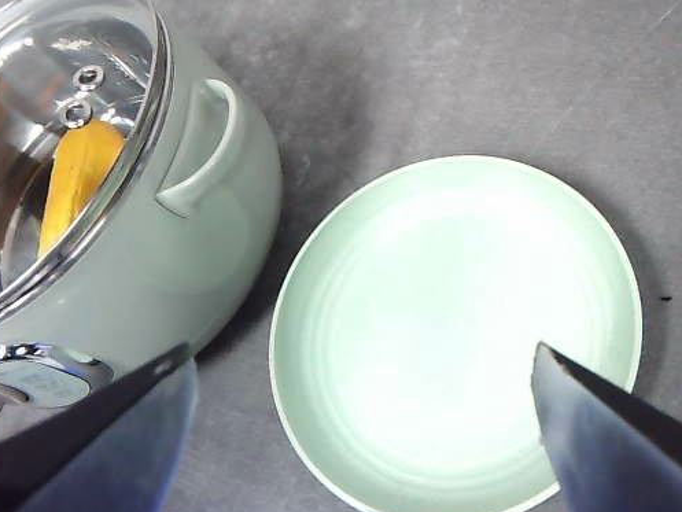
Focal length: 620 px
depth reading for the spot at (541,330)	12.7 inches
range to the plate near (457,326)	13.5 inches
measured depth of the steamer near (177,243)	13.1 inches
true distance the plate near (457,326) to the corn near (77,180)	10.1 inches
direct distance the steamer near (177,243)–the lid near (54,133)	7.3 inches
